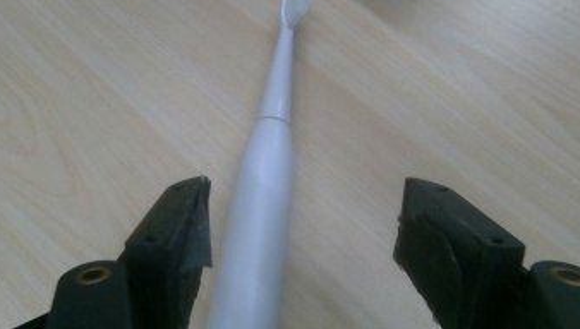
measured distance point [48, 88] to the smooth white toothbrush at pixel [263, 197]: 13 centimetres
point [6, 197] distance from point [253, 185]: 12 centimetres
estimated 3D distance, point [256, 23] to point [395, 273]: 15 centimetres
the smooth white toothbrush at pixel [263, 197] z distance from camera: 14 centimetres
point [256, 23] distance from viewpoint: 21 centimetres
